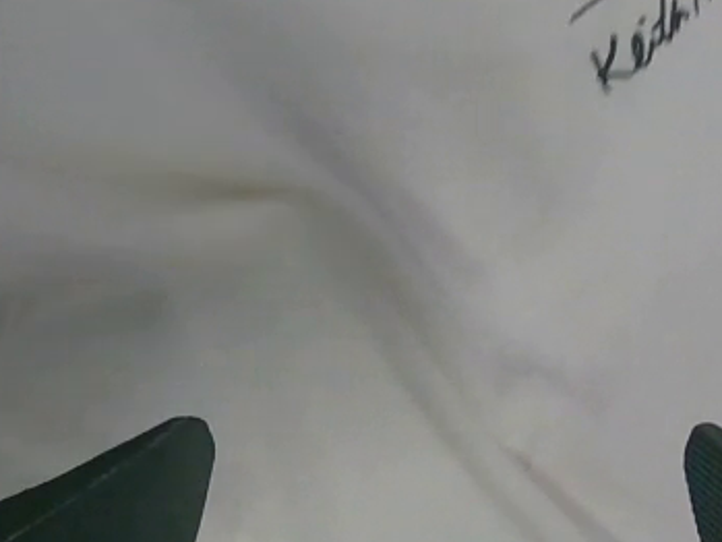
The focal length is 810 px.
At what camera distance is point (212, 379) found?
17.7 cm

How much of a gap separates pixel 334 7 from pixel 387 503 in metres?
0.12

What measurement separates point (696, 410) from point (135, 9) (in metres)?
0.18

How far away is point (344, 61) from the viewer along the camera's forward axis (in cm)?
16.4

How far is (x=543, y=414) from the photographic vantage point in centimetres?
21.3

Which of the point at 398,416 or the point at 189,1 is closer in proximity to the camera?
the point at 189,1

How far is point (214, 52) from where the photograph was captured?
0.15 m

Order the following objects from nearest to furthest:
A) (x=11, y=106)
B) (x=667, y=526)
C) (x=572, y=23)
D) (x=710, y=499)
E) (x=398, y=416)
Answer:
(x=710, y=499) < (x=11, y=106) < (x=572, y=23) < (x=398, y=416) < (x=667, y=526)

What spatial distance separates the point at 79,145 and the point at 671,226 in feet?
0.46

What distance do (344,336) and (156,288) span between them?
4.2 cm

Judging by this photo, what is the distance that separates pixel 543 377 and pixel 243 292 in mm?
84

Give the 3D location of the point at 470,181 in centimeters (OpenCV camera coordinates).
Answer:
(2.5, -2.0, 18.2)

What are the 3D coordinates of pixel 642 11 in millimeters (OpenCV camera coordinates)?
(63, -58, 182)

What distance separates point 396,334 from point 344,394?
0.02 m

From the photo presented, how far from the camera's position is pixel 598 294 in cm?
20.5

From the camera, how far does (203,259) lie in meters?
0.17

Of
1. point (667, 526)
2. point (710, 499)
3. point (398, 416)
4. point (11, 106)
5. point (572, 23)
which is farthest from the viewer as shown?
point (667, 526)

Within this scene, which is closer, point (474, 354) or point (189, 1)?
point (189, 1)

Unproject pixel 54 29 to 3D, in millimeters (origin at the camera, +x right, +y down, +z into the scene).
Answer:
(-51, -40, 146)

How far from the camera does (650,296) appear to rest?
0.21m

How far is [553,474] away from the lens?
22.2 centimetres

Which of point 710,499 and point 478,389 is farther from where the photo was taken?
point 478,389

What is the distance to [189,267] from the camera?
6.58 inches
